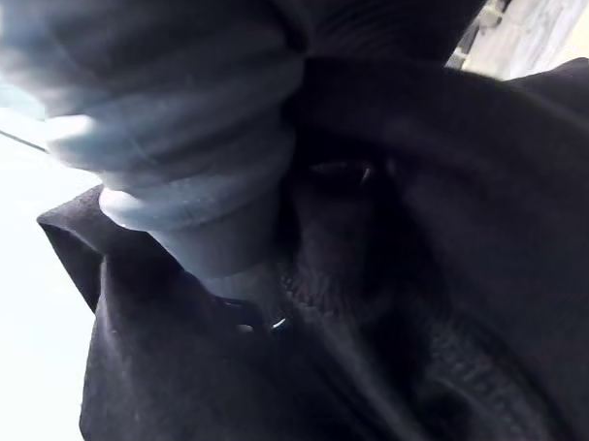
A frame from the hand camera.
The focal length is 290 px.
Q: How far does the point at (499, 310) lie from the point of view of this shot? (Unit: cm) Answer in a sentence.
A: It's roughly 6.2 cm from the lens.
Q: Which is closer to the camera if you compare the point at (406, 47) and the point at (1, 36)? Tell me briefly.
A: The point at (1, 36), by the look of it.
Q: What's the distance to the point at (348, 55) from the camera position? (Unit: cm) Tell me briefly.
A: Close to 6.3 cm.
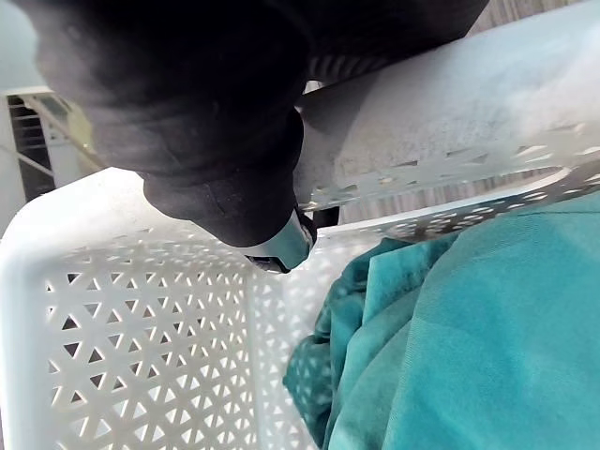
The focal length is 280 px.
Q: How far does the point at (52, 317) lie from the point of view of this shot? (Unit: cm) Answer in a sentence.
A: It's roughly 12.5 cm from the lens.
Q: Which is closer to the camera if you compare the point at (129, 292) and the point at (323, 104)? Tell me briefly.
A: The point at (323, 104), by the look of it.
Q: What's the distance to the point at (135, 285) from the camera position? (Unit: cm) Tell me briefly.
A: Close to 16.3 cm.
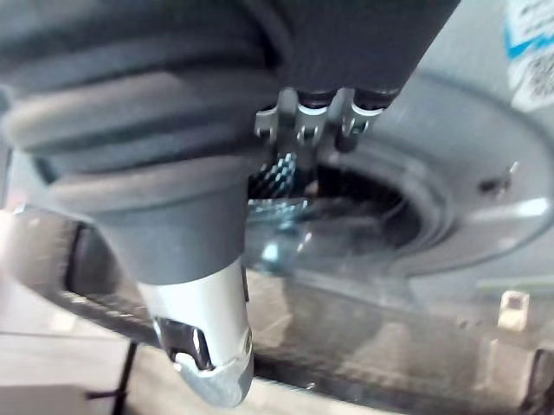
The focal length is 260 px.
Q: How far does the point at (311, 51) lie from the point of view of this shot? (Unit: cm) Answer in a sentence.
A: It's roughly 6.2 cm from the lens.
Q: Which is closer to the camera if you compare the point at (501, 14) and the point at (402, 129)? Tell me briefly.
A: The point at (501, 14), by the look of it.
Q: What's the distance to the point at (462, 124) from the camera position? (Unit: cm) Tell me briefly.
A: Close to 14.5 cm.
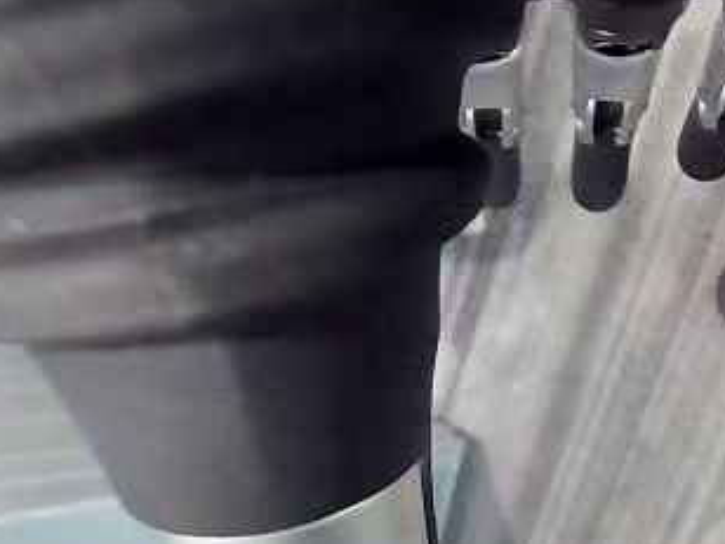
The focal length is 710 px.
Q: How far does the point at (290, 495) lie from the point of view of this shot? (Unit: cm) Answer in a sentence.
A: It's roughly 6.6 cm from the lens.
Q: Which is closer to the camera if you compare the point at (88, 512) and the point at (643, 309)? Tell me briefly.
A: The point at (88, 512), by the look of it.
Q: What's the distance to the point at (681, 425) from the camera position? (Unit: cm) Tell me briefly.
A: Close to 55.1 cm.
